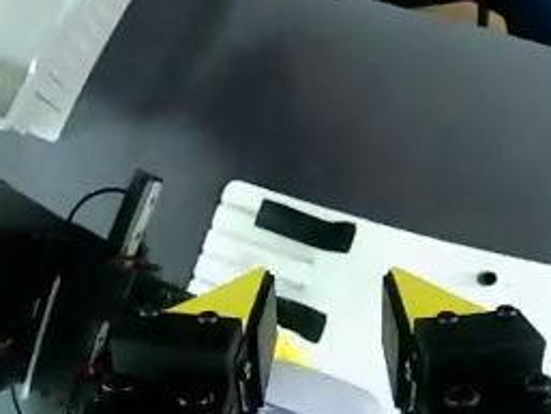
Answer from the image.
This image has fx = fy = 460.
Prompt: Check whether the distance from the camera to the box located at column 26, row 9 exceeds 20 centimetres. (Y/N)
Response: Y

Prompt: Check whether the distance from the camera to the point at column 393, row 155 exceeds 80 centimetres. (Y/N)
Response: N

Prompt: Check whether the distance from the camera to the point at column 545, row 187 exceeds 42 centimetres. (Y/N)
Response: N

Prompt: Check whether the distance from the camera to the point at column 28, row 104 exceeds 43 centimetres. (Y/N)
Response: N

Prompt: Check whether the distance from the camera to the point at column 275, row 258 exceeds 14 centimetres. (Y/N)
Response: Y

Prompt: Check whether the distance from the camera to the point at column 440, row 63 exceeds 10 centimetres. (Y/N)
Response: Y

